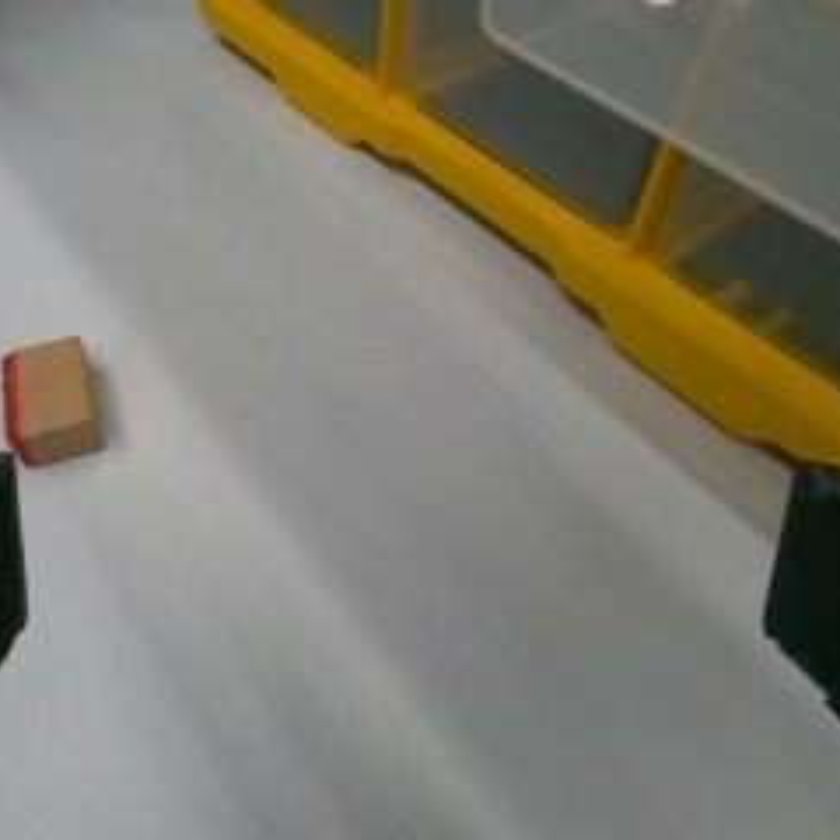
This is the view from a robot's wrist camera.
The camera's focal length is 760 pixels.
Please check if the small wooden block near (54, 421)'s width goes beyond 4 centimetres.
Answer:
no
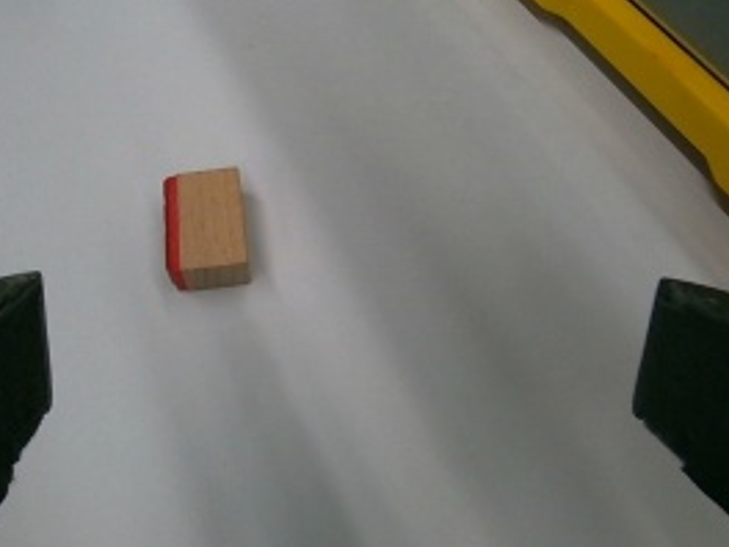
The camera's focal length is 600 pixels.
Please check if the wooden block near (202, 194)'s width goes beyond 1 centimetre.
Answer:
yes
